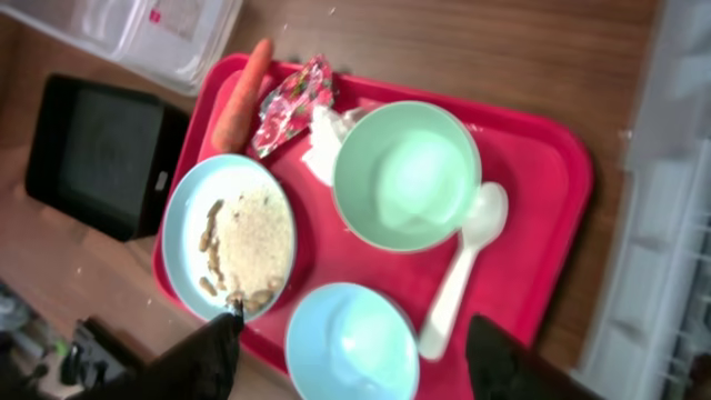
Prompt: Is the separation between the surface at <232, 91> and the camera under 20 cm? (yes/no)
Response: no

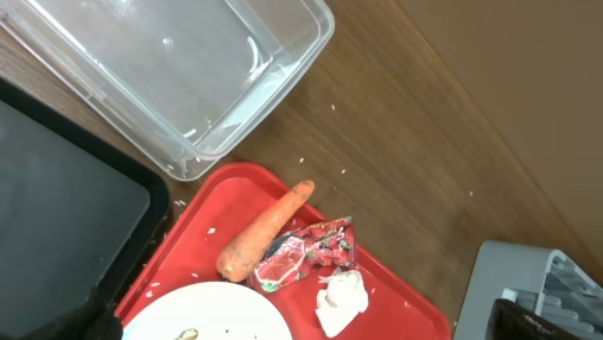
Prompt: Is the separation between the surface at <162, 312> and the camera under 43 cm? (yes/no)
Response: yes

